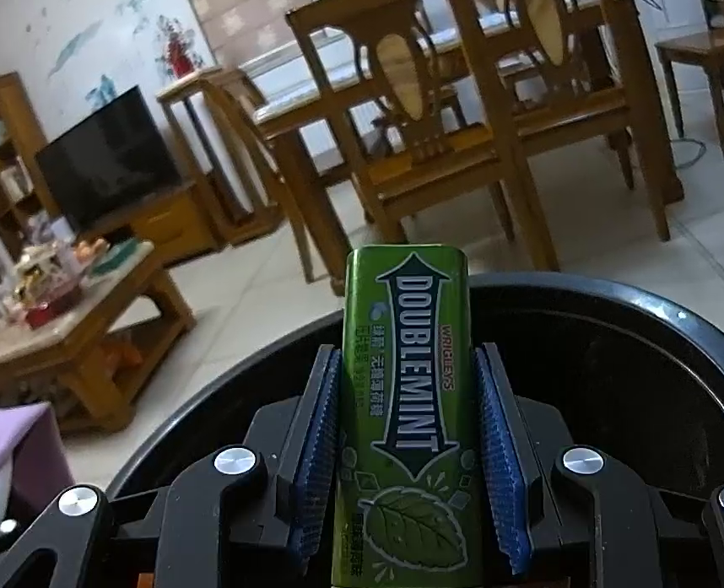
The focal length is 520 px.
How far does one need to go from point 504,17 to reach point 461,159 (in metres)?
0.462

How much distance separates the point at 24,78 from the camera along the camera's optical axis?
11.609ft

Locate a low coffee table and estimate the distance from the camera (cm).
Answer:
(61,343), 169.0 cm

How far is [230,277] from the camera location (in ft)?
9.468

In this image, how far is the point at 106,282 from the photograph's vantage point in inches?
81.23

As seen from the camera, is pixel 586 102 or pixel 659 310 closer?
pixel 659 310

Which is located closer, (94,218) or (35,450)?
(35,450)

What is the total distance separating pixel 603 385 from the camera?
0.647ft

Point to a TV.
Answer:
[111, 166]

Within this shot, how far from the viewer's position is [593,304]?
0.626 feet

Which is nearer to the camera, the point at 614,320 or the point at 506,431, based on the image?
the point at 506,431

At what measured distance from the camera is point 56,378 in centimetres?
177.8

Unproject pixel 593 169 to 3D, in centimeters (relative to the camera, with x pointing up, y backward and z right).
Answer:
(54.8, -214.8, 104.3)

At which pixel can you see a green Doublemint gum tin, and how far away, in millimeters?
(407,436), 104 millimeters

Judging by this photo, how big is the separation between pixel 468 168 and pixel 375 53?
40.3 centimetres

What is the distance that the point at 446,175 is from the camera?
4.528 ft

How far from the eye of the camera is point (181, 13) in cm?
318.4

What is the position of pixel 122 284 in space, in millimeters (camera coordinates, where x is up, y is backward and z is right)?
(22, -2092, -1032)

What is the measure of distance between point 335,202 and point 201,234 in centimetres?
103.6

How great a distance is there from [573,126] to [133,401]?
1.962 m
